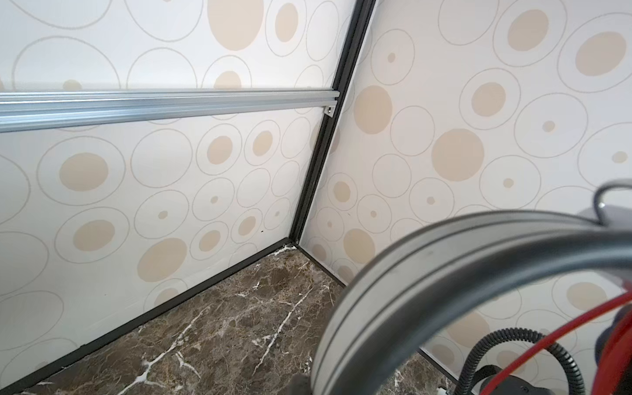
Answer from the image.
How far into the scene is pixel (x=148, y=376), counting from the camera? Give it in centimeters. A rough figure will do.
51
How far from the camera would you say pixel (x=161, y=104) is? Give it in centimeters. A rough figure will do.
43
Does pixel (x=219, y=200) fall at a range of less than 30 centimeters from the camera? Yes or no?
No
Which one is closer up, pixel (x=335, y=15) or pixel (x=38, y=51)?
pixel (x=38, y=51)
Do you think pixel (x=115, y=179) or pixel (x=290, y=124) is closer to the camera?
pixel (x=115, y=179)
